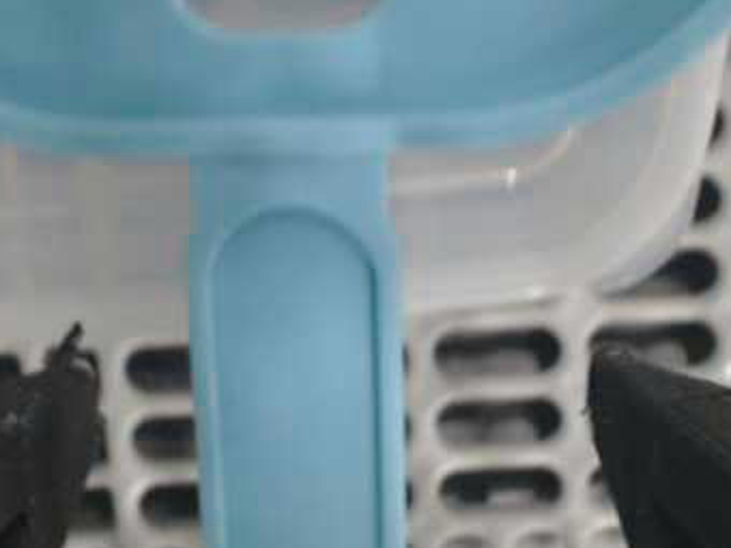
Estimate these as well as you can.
camera range to point (325, 132) (centimetres) ... 15.6
measured depth of the handle at (299, 465) (centimetres) ... 16.9
depth reading for point (110, 209) (centimetres) ... 16.9
